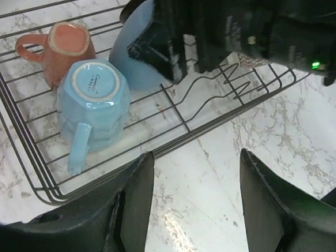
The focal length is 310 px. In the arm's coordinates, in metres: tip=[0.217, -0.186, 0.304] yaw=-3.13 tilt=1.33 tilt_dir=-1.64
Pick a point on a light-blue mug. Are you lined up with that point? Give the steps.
Light-blue mug: pixel (92, 99)
Where the gripper would land if lowered straight down: (124, 226)
Gap right in the picture ≈ -0.058 m
Gap up in the picture ≈ 0.104 m
Picture right, in the arm's axes = (cos(yaw), sin(yaw)) = (cos(-3.13), sin(-3.13)) = (-1.000, -0.012)
Picture up, in the arm's axes = (-sin(yaw), cos(yaw)) = (0.012, -1.000)
Move = gap right · picture right + gap up · picture up = -0.058 · (-1.000, -0.012) + 0.104 · (0.012, -1.000) = (0.059, -0.103) m
New position = tip + move = (0.217, -0.186) + (0.059, -0.103) = (0.276, -0.289) m
Distance to move = √(0.059² + (-0.103)²) = 0.119 m
Lined up (within 0.02 m)? 0.119 ≥ 0.02, so no
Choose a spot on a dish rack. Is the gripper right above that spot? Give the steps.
Dish rack: pixel (179, 99)
Where the gripper would land if lowered straight down: (124, 226)
Gap right in the picture ≈ 0.067 m
Gap up in the picture ≈ 0.194 m
Picture right, in the arm's axes = (cos(yaw), sin(yaw)) = (cos(-3.13), sin(-3.13)) = (-1.000, -0.012)
Picture up, in the arm's axes = (-sin(yaw), cos(yaw)) = (0.012, -1.000)
Move = gap right · picture right + gap up · picture up = 0.067 · (-1.000, -0.012) + 0.194 · (0.012, -1.000) = (-0.065, -0.195) m
New position = tip + move = (0.217, -0.186) + (-0.065, -0.195) = (0.152, -0.381) m
Distance to move = √((-0.065)² + (-0.195)²) = 0.206 m
Lined up (within 0.02 m)? 0.206 ≥ 0.02, so no
